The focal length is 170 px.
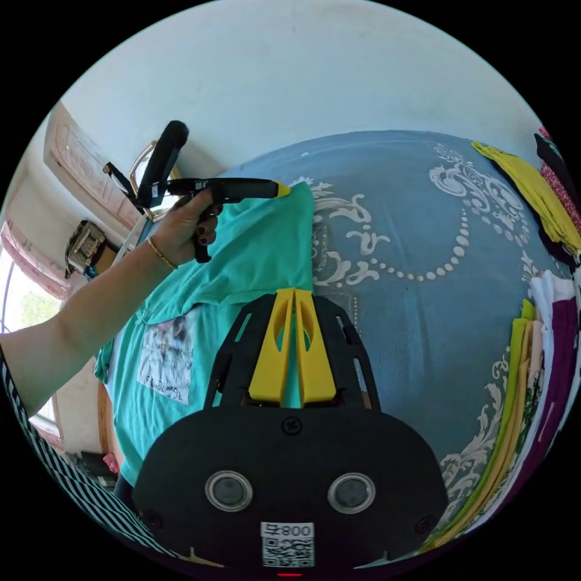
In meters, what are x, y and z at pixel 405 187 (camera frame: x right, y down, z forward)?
(0.205, -0.190, 0.222)

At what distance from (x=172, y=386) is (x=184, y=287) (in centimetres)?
19.4

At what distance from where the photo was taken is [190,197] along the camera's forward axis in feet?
0.613

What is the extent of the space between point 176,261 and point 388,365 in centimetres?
29.3

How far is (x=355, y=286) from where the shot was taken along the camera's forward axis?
0.635ft

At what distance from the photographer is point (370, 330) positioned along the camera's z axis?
16.6 centimetres

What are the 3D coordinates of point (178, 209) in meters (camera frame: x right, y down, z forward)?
(-0.147, -0.112, 0.179)

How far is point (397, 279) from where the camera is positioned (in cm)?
17.5

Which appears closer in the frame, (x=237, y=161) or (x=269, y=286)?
(x=269, y=286)

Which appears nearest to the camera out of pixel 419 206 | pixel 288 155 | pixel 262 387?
pixel 262 387

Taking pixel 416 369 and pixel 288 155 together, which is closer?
pixel 416 369

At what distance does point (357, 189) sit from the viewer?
0.260 m

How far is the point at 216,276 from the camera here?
0.290m

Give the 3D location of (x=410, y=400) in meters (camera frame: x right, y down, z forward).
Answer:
(0.116, 0.102, 0.118)

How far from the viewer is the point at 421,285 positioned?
15.9 centimetres

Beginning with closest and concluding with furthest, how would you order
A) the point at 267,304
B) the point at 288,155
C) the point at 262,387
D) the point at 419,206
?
the point at 262,387, the point at 267,304, the point at 419,206, the point at 288,155

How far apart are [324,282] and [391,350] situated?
11.2cm

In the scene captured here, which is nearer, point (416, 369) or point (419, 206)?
point (416, 369)

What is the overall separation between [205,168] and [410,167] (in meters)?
0.824

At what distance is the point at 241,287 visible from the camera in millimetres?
252

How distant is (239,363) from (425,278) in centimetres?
20.8

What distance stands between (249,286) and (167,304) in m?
0.234

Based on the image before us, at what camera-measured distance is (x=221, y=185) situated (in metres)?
0.186
